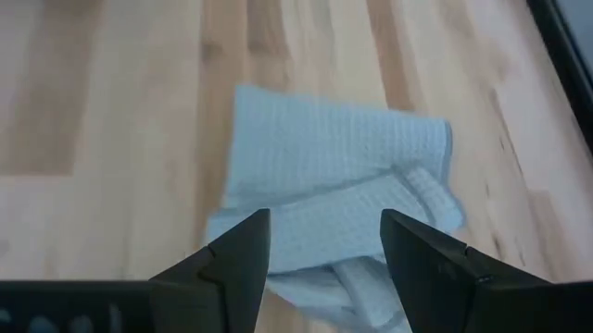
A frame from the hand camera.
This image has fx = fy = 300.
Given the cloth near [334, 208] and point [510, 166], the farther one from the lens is point [510, 166].
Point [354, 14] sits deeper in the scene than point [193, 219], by 10.2 cm.
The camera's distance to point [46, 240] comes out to 20.3 cm.
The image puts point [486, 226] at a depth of 26.7 cm.
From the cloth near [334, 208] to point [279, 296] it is 7.6 cm.
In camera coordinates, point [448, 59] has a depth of 33.0 cm.
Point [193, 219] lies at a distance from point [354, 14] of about 27.1 cm.
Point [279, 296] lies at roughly 21.7 cm from the camera.
